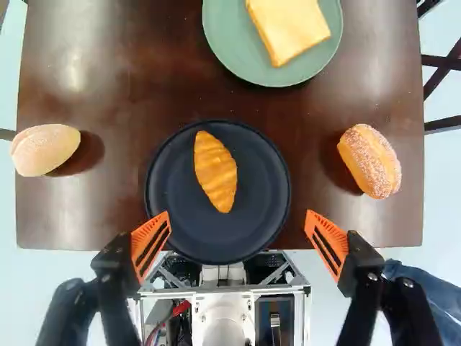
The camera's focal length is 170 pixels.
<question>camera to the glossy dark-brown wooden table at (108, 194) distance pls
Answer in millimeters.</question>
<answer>about 317 millimeters</answer>
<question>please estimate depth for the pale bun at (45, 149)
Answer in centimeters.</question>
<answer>about 26.3 centimeters</answer>
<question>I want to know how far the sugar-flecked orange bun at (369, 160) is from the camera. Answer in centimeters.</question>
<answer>about 27.8 centimeters</answer>
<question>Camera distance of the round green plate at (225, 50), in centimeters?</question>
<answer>about 31.1 centimeters</answer>
